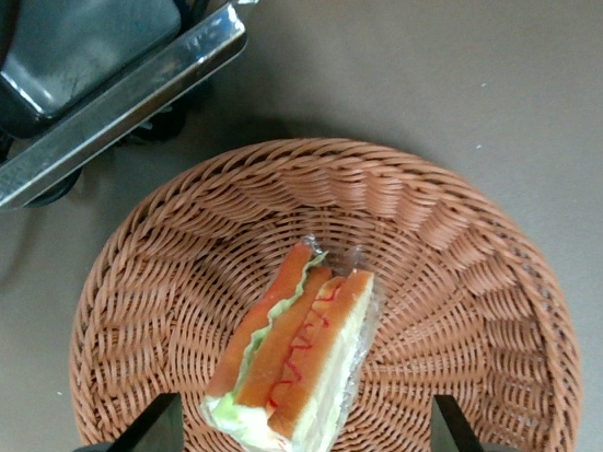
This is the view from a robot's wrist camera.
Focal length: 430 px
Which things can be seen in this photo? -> A wicker basket, a plastic-wrapped hot dog sandwich, part of a dark metal-edged object, gripper fingers and a grey surface
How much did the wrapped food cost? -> The photo doesn't show a price, so I can't tell what it cost.
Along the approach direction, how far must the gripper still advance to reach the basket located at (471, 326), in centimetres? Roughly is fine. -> 11 cm
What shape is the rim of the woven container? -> Round
